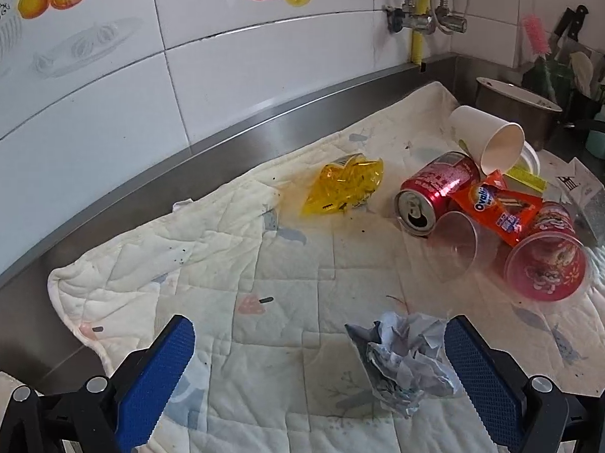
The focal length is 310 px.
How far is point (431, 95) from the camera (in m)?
0.55
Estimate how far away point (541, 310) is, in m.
0.25
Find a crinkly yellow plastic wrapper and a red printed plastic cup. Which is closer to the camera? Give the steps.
Crinkly yellow plastic wrapper: at (345, 185), depth ≈ 34.9 cm
Red printed plastic cup: at (549, 263), depth ≈ 28.3 cm
Compare the depths: 28.3 < 34.9
Closer: red printed plastic cup
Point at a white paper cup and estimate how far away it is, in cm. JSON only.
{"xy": [494, 139], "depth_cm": 31.0}
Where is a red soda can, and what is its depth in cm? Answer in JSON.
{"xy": [438, 197], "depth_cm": 29.5}
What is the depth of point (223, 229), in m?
0.33
